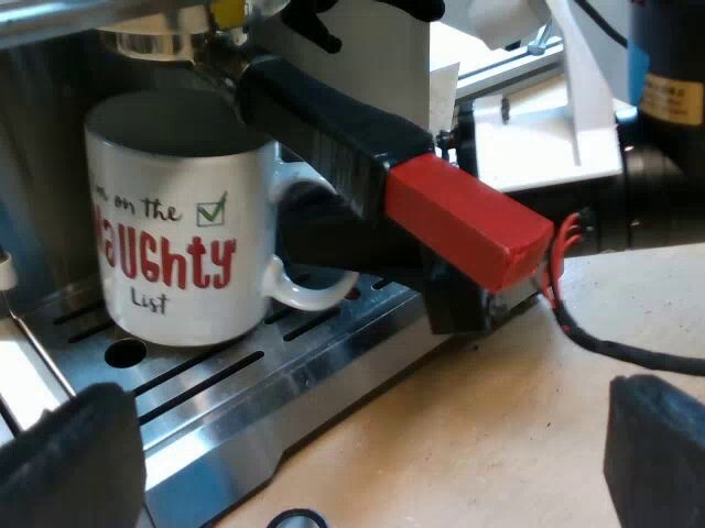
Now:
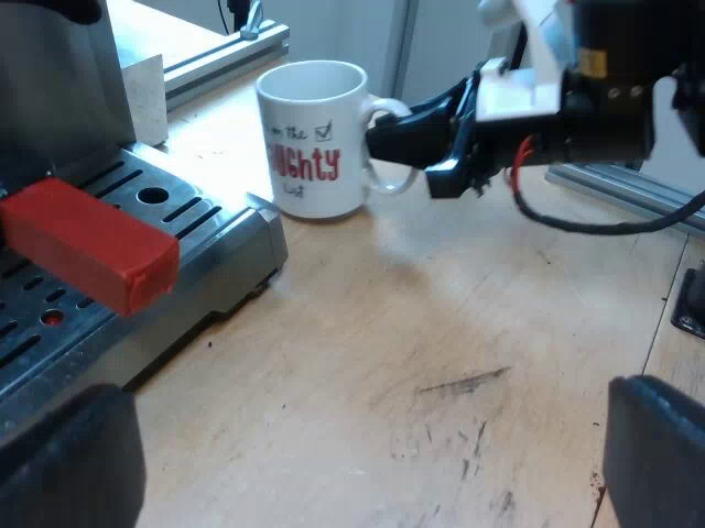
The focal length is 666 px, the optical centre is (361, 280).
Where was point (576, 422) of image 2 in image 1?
out of view
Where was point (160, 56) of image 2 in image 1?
[458, 64]
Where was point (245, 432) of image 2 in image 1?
[508, 441]
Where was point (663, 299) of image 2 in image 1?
out of view
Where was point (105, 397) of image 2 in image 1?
on the gripper
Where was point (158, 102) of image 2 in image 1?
[446, 109]
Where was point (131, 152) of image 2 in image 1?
hidden
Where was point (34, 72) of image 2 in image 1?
[363, 68]
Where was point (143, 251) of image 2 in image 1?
[524, 230]
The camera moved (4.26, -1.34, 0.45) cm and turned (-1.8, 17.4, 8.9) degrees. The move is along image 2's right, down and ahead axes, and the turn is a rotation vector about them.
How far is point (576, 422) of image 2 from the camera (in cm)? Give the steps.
Same point in image 1: out of view, so can't triangulate
Estimated depth ≈ 40.4 cm
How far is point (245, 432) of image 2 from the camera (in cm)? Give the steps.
Same point in image 1: (508, 441)
Lens distortion: small
Without the rotation = (508, 441) rotated by (1.8, -17.4, -8.9) degrees = (325, 407)
Disparity in x = 325 - 245 = 80 px
Pixels from centre = 325 - 361 = -36 px
Depth = (focal length × move right - pixels from centre × move ahead) / disparity = (666 × 4.26 - (-36) × 0.45) / 80 = (2837.16 - (-16.2)) / 80 = 2853.36 / 80 = 35.7 cm
